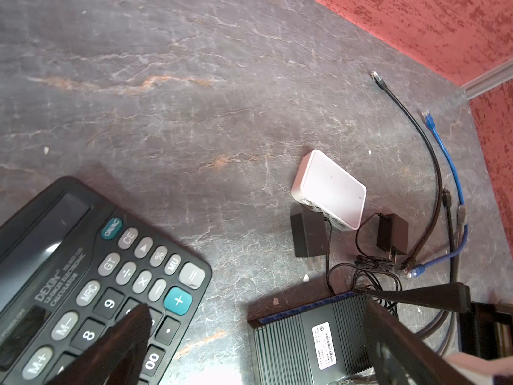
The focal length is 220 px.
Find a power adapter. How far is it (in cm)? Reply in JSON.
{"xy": [309, 234], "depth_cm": 25.3}
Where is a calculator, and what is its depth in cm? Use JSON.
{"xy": [85, 266], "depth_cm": 16.0}
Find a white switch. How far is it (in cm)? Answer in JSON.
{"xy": [331, 190], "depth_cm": 28.9}
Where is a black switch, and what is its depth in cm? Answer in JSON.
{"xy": [304, 343], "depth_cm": 21.4}
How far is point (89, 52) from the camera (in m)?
0.22
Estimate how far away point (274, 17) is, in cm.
35.7
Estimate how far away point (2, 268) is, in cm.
13.6
